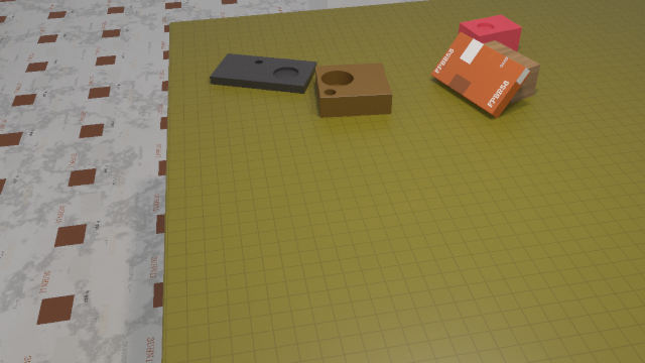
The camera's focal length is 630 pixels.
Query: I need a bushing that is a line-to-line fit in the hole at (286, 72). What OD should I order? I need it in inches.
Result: 1.6
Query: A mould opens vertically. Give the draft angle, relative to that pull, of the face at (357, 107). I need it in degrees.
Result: 0
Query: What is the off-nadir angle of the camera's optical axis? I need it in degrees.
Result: 52
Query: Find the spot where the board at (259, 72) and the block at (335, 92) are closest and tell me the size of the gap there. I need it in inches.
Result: 0.4
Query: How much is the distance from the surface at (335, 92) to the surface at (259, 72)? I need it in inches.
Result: 5.8
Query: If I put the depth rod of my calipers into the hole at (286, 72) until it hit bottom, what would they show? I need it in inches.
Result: 0.2
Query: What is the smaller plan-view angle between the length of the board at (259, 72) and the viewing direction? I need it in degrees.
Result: 76
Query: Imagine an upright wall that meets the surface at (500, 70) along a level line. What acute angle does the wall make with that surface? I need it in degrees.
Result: 41
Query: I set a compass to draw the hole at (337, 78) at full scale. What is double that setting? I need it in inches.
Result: 1.8
